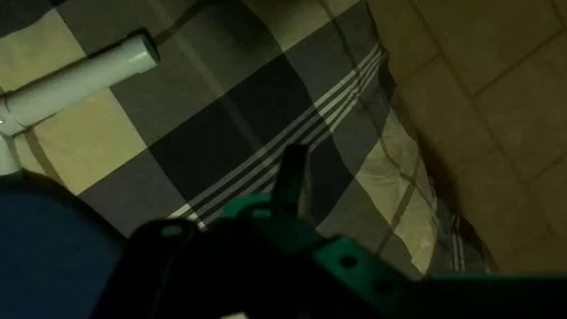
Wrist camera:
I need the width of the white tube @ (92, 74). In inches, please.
1.2 inches
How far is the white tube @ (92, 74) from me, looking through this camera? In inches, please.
17.9 inches
